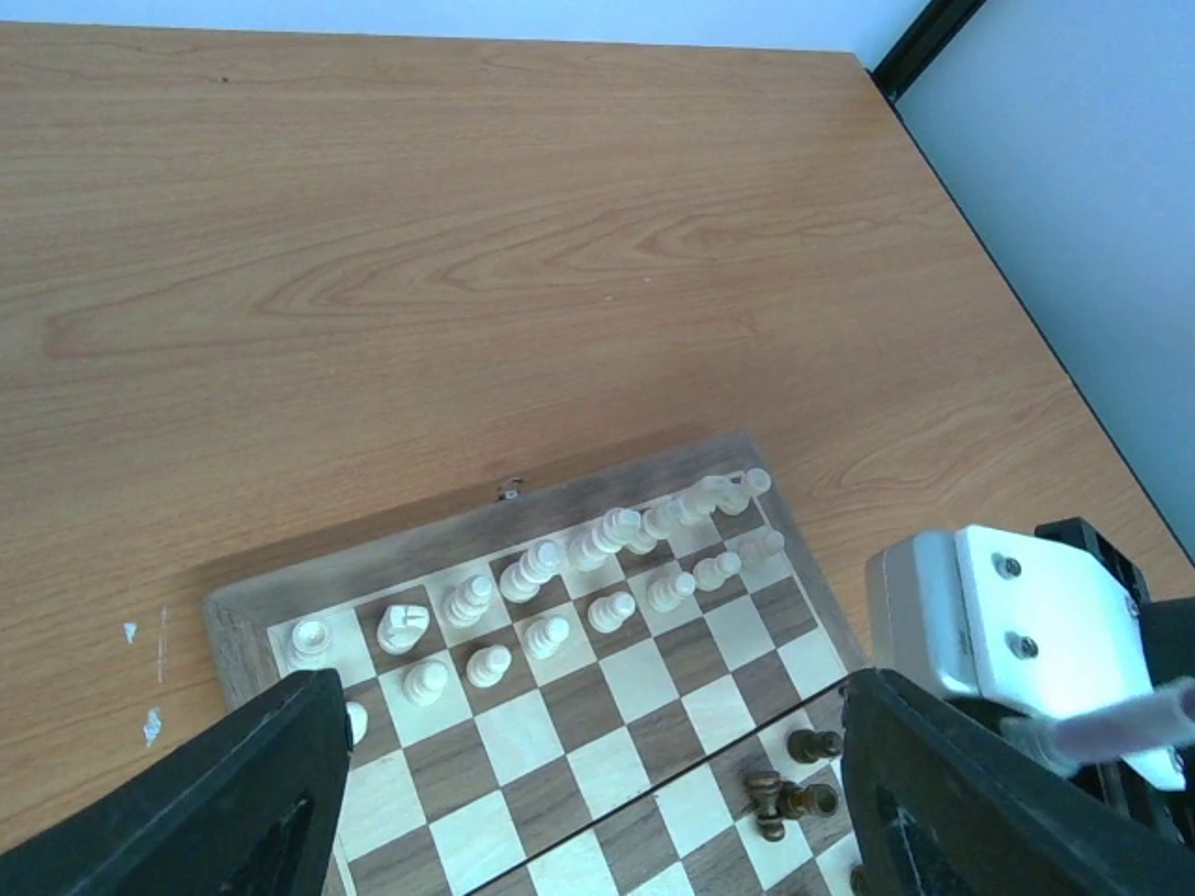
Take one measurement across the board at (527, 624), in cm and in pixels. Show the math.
True size ≈ 14.8 cm
Edge pixels: (491, 506), (594, 837)
Size in pixels = sqrt((594 - 491)^2 + (837 - 506)^2) = 347 px
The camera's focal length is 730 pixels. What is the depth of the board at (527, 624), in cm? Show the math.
Depth = focal length * true size / size in pixels = 730 * 14.8 / 347 = 31.1 cm
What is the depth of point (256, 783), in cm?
7.1
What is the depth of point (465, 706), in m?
0.30
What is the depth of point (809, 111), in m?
0.63
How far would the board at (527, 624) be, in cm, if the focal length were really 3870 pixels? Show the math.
Depth = focal length * true size / size in pixels = 3870 * 14.8 / 347 = 165.1 cm
